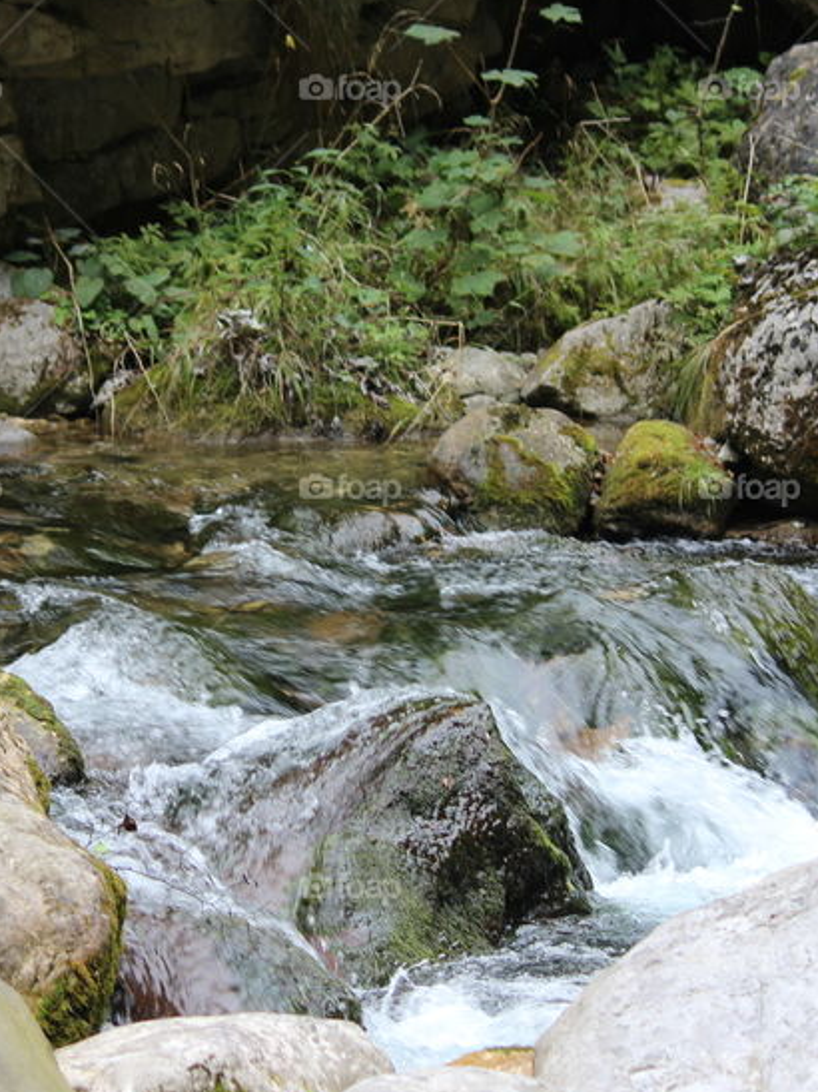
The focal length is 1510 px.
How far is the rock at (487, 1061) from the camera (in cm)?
302.1
